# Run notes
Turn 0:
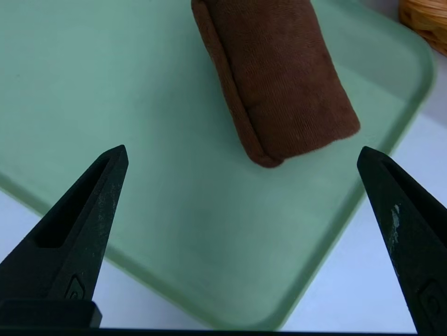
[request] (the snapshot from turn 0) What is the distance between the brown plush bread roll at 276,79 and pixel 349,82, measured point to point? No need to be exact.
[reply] about 91 millimeters
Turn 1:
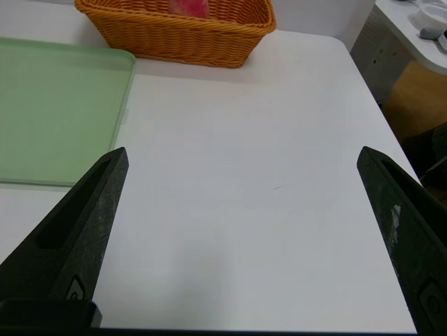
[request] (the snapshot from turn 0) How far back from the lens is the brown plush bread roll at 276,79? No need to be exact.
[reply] about 178 millimeters
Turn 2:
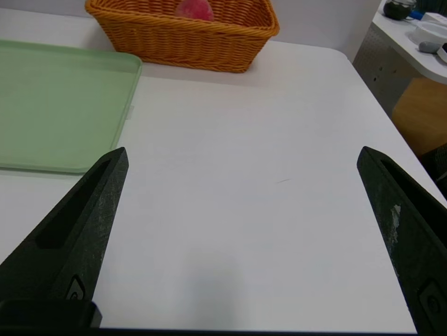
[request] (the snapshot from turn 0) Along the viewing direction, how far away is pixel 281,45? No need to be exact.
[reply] about 176 millimeters
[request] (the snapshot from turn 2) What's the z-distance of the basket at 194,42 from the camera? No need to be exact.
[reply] about 470 millimeters
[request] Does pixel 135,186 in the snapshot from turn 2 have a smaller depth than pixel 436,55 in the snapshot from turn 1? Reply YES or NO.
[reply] YES
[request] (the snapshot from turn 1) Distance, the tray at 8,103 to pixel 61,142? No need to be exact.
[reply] about 106 millimeters
